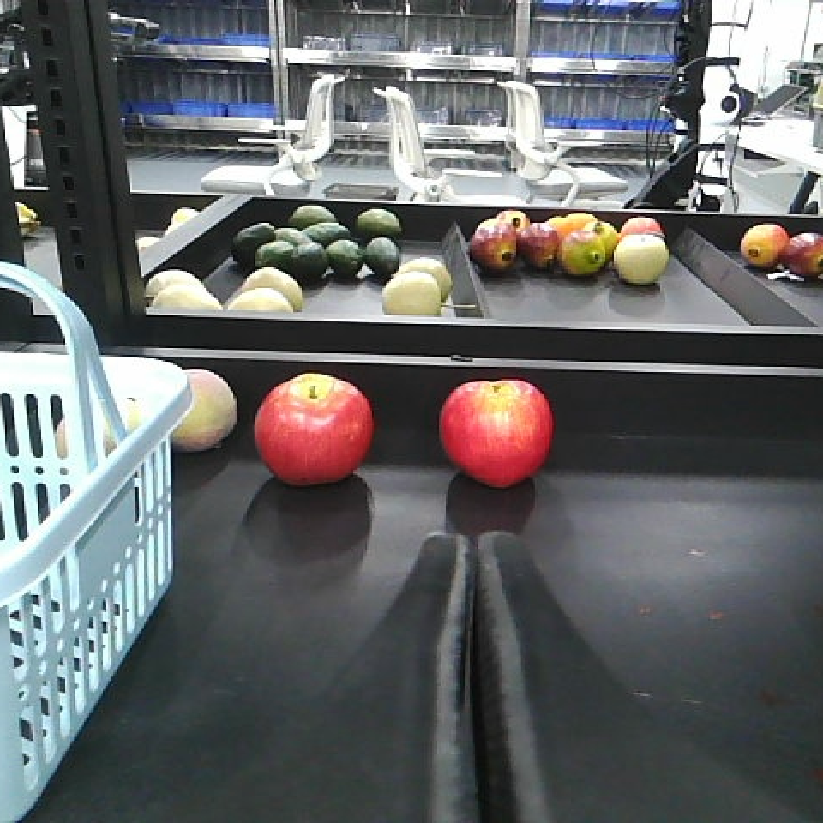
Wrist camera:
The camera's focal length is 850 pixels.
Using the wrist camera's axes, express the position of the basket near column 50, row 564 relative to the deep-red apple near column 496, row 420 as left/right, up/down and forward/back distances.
left: 19.9 centimetres; down: 4.8 centimetres; back: 33.5 centimetres
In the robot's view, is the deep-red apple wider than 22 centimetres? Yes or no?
no
